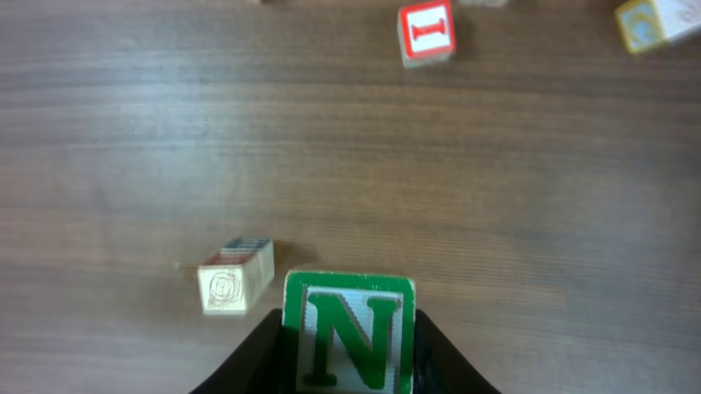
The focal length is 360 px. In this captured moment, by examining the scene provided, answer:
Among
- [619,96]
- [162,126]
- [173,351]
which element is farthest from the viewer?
[173,351]

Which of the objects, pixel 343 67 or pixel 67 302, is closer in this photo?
pixel 343 67

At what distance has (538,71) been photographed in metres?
0.24

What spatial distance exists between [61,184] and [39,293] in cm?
10.3

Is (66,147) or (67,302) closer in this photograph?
(66,147)

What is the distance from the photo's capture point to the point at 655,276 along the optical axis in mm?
252

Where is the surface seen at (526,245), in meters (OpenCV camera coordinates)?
(0.131, 0.037, 0.259)

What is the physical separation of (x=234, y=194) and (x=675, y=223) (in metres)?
0.32

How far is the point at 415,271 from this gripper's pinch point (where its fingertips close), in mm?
185

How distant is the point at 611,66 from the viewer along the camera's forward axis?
23.7 cm

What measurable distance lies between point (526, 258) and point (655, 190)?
0.321 feet

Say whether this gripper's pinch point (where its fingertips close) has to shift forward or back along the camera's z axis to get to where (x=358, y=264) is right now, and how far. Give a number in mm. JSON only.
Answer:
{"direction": "forward", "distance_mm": 180}

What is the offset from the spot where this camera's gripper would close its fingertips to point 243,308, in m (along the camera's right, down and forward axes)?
(-0.064, 0.035, 0.126)

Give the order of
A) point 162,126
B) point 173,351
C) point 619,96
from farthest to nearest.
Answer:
1. point 173,351
2. point 162,126
3. point 619,96

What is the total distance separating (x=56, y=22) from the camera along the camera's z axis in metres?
0.28

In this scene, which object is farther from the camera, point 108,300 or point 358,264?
point 108,300

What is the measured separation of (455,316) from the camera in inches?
10.72

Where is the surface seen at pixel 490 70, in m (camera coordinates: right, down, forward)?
(0.099, -0.087, 0.246)

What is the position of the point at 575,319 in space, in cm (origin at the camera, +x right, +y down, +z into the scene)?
(17.1, 9.2, 26.3)

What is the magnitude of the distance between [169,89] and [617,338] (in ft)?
1.27

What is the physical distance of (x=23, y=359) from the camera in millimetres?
322

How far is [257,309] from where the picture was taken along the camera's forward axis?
0.29m

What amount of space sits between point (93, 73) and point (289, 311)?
0.30 m

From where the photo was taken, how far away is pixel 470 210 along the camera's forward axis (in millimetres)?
260

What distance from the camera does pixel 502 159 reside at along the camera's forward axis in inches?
9.95

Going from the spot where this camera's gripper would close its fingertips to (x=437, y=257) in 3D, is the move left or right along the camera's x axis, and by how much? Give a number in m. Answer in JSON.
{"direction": "right", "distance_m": 0.068}

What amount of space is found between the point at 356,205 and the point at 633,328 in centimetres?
22.4
